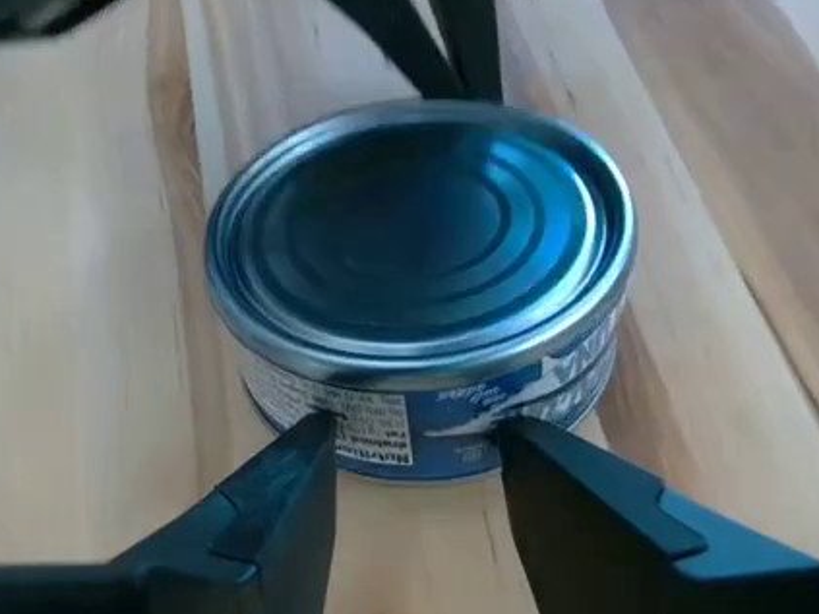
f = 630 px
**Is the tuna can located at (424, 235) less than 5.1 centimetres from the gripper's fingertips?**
Yes.

